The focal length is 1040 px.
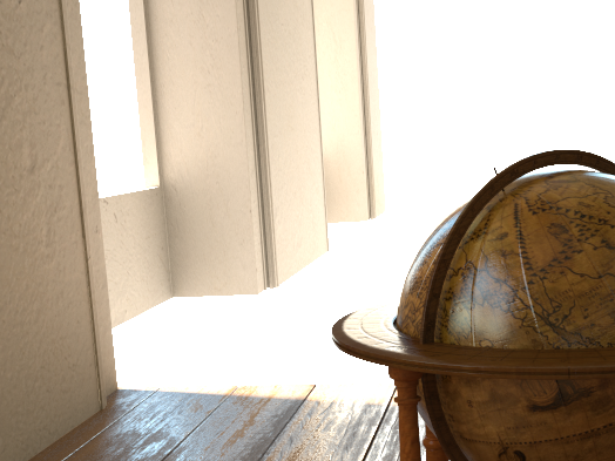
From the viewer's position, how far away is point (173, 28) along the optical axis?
1030 centimetres

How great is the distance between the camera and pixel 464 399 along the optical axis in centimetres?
266

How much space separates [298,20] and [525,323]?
34.4 feet

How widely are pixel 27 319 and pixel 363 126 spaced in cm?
1334

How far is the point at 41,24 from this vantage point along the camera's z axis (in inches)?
224

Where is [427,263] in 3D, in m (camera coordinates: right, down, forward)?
(0.32, 0.09, 2.82)

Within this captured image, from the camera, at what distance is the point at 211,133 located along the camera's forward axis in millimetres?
10334

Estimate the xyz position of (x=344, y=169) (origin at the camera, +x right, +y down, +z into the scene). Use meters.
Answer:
(0.63, -1.04, 18.08)

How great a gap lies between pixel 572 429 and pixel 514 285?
1.25 ft

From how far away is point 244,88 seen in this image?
10319 mm

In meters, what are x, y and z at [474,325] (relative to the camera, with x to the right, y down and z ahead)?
(0.42, 0.24, 2.62)

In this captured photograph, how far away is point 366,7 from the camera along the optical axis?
18649 millimetres

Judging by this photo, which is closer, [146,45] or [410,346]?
[410,346]

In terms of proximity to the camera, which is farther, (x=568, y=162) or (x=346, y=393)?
(x=346, y=393)

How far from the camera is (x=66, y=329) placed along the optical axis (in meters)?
5.74

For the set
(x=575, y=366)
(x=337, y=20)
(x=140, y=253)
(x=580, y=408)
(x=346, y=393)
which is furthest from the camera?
(x=337, y=20)

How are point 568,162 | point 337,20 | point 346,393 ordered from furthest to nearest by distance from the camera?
point 337,20
point 346,393
point 568,162

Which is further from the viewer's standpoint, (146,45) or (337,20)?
(337,20)

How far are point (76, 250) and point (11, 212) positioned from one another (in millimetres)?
803

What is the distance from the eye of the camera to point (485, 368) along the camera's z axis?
94.5 inches

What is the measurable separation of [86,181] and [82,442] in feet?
5.62

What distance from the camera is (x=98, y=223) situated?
21.4ft

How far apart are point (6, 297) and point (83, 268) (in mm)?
973
